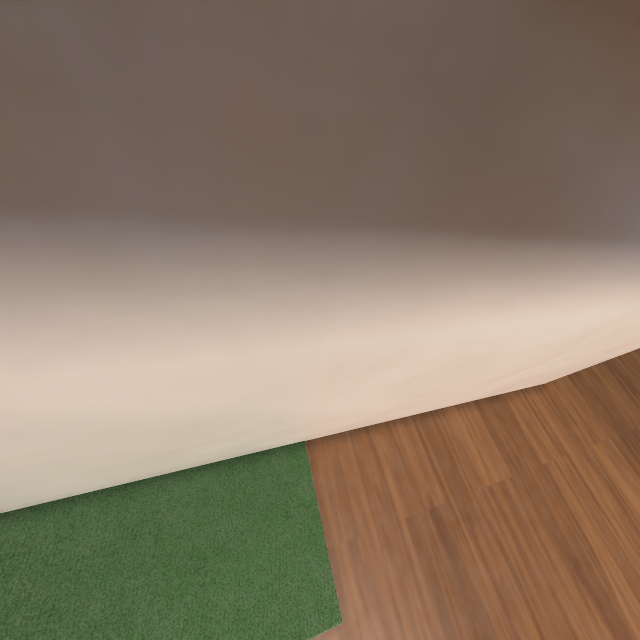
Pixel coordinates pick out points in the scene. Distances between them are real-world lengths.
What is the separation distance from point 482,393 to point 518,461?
0.975ft

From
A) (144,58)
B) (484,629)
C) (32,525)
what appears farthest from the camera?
(484,629)

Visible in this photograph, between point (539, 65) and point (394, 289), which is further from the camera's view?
point (394, 289)

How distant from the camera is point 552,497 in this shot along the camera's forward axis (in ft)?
2.96

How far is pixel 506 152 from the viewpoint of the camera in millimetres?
112

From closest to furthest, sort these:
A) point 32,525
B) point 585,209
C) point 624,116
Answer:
point 624,116
point 585,209
point 32,525

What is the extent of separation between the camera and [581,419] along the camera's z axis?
1.11 metres

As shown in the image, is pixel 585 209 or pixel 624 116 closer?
pixel 624 116

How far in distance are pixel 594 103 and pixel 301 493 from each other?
32.22 inches

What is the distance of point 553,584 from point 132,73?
1262 mm

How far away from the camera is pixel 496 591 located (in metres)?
0.72

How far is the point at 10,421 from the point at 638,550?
1561mm

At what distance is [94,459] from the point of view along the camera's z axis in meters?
0.37

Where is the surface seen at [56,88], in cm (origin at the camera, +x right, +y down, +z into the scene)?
(-6.2, -5.4, 6.5)

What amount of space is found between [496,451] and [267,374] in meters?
1.01

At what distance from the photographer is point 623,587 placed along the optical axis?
2.660 feet

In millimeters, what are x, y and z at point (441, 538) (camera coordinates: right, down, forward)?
(331, 596, 756)

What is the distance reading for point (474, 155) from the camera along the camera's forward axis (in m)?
0.11

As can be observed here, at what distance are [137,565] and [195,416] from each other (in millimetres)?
522

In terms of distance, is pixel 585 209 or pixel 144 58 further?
pixel 585 209

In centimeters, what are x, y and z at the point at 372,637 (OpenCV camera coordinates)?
(11.7, 70.6, 61.7)

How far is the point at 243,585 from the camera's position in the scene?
595 mm

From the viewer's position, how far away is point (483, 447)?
0.93 meters
